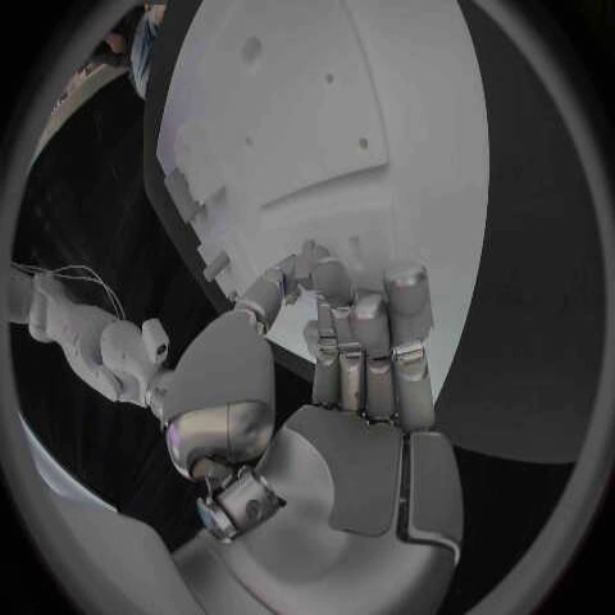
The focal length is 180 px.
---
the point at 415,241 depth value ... 92 mm
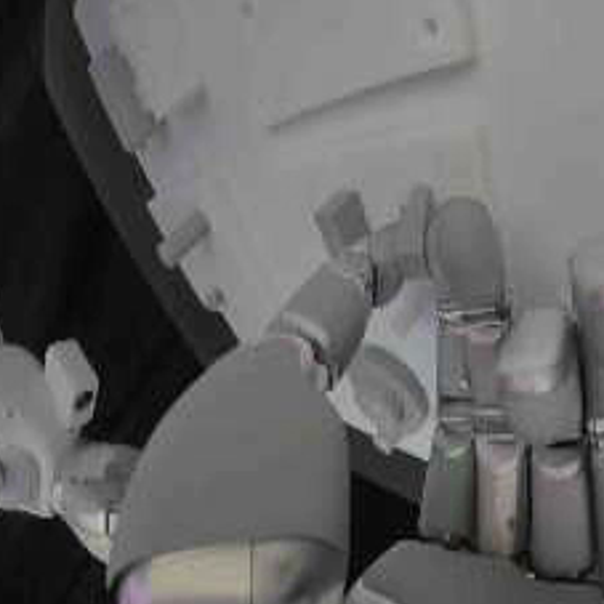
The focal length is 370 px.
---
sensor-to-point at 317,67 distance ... 130 mm
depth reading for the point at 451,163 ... 112 mm
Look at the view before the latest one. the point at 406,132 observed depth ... 61 mm
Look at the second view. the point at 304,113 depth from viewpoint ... 159 mm
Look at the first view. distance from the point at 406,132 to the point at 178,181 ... 245 mm
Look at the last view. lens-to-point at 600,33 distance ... 64 mm
